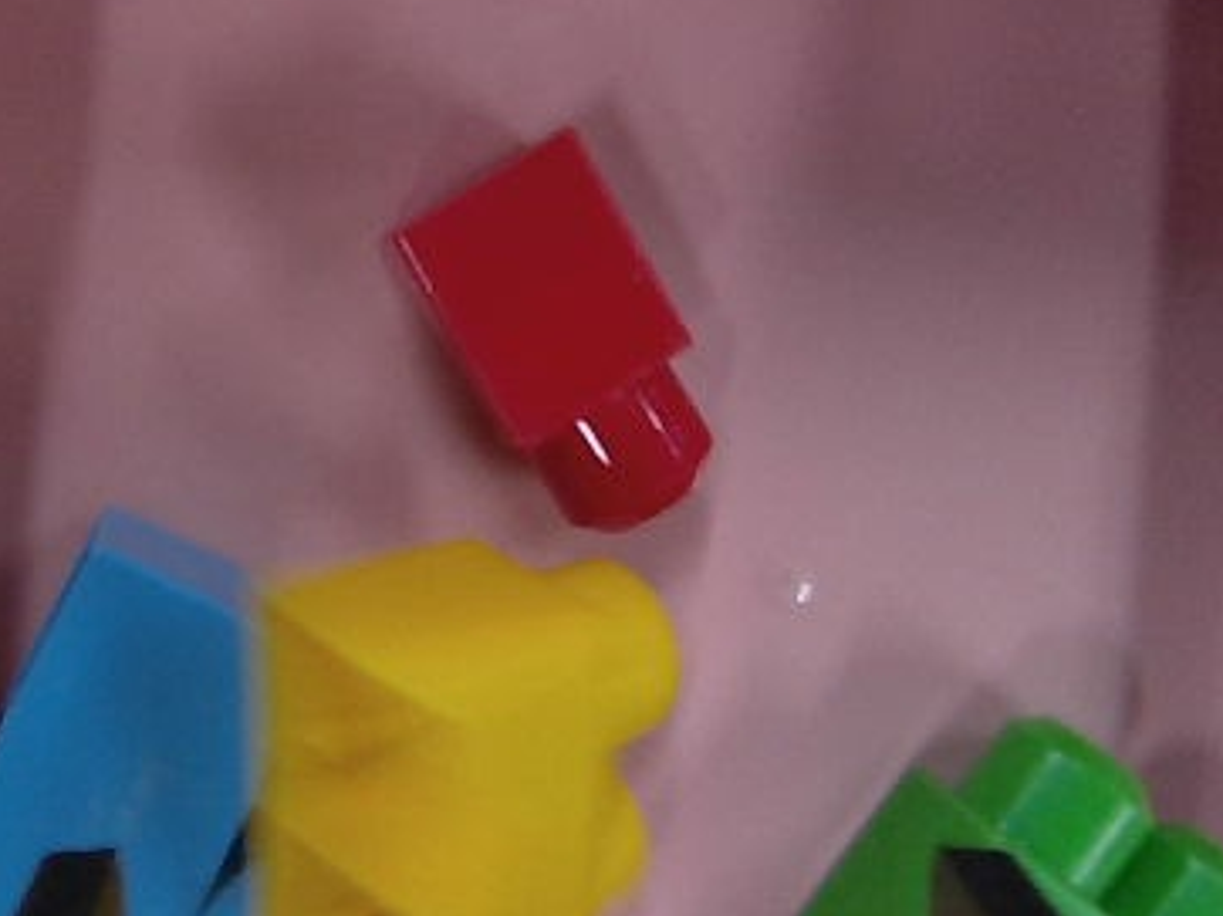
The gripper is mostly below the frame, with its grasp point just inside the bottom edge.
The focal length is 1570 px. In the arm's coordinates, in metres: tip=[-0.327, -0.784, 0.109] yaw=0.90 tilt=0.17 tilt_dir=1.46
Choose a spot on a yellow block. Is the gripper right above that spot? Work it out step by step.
Yellow block: at (454, 694)
Where the gripper would land: (500, 818)
Gap right in the picture ≈ -0.005 m
Gap up in the picture ≈ 0.015 m
Picture right, in the arm's axes = (cos(yaw), sin(yaw)) = (cos(0.90), sin(0.90)) = (0.622, 0.783)
Picture up, in the arm's axes = (-sin(yaw), cos(yaw)) = (-0.783, 0.622)
Move = gap right × picture right + gap up × picture up = -0.005 × (0.622, 0.783) + 0.015 × (-0.783, 0.622) = (-0.015, 0.005) m
Goal = tip + move = (-0.327, -0.784) + (-0.015, 0.005) = (-0.342, -0.779) m
Distance to move = √((-0.015)² + 0.005²) = 0.016 m
Lined up (within 0.02 m)? 0.016 < 0.02, so yes
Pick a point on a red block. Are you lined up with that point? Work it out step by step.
Red block: at (542, 292)
Where the gripper would land: (500, 818)
Gap right in the picture ≈ 0.017 m
Gap up in the picture ≈ 0.062 m
Picture right, in the arm's axes = (cos(yaw), sin(yaw)) = (cos(0.90), sin(0.90)) = (0.622, 0.783)
Picture up, in the arm's axes = (-sin(yaw), cos(yaw)) = (-0.783, 0.622)
Move = gap right × picture right + gap up × picture up = 0.017 × (0.622, 0.783) + 0.062 × (-0.783, 0.622) = (-0.038, 0.052) m
Goal = tip + move = (-0.327, -0.784) + (-0.038, 0.052) = (-0.365, -0.732) m
Distance to move = √((-0.038)² + 0.052²) = 0.064 m
Lined up (within 0.02 m)? 0.064 ≥ 0.02, so no
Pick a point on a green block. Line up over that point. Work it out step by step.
Green block: at (1167, 907)
Where the gripper would land: (500, 818)
Gap right in the picture ≈ 0.121 m
Gap up in the picture ≈ -0.041 m
Picture right, in the arm's axes = (cos(yaw), sin(yaw)) = (cos(0.90), sin(0.90)) = (0.622, 0.783)
Picture up, in the arm's axes = (-sin(yaw), cos(yaw)) = (-0.783, 0.622)
Move = gap right × picture right + gap up × picture up = 0.121 × (0.622, 0.783) + (-0.041) × (-0.783, 0.622) = (0.107, 0.069) m
Goal = tip + move = (-0.327, -0.784) + (0.107, 0.069) = (-0.220, -0.715) m
Distance to move = √(0.107² + 0.069²) = 0.127 m
Already lined up (within 0.02 m)? 0.127 ≥ 0.02, so no
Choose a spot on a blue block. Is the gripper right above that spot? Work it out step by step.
Blue block: at (123, 745)
Where the gripper would land: (500, 818)
Gap right in the picture ≈ -0.047 m
Gap up in the picture ≈ -0.004 m
Picture right, in the arm's axes = (cos(yaw), sin(yaw)) = (cos(0.90), sin(0.90)) = (0.622, 0.783)
Picture up, in the arm's axes = (-sin(yaw), cos(yaw)) = (-0.783, 0.622)
Move = gap right × picture right + gap up × picture up = -0.047 × (0.622, 0.783) + (-0.004) × (-0.783, 0.622) = (-0.026, -0.039) m
Goal = tip + move = (-0.327, -0.784) + (-0.026, -0.039) = (-0.353, -0.823) m
Distance to move = √((-0.026)² + (-0.039)²) = 0.047 m
Lined up (within 0.02 m)? 0.047 ≥ 0.02, so no
